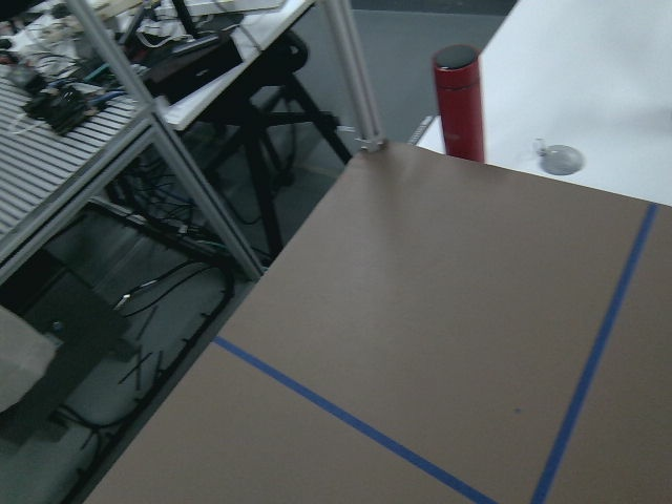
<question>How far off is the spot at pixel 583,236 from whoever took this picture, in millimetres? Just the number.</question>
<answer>554</answer>
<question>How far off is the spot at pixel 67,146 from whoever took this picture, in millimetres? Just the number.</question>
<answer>1036</answer>
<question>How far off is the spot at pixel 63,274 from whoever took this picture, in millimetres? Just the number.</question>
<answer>1192</answer>
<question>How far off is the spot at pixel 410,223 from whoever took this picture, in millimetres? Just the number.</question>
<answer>651</answer>
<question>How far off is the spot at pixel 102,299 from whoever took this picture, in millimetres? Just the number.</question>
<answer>1283</answer>
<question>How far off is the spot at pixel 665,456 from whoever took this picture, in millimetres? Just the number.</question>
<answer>402</answer>
